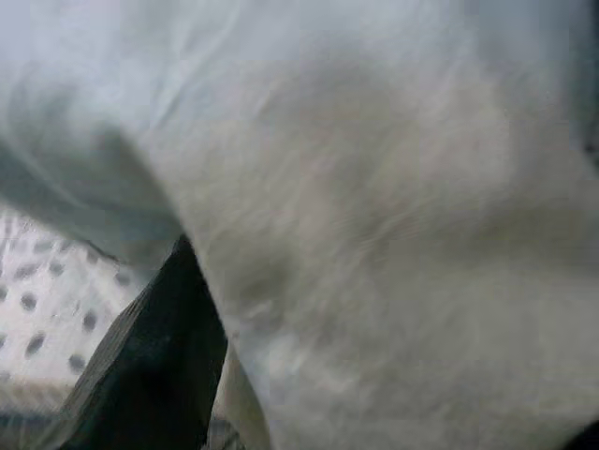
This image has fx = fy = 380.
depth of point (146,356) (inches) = 2.3
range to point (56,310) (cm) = 13.3
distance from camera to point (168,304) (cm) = 6.5
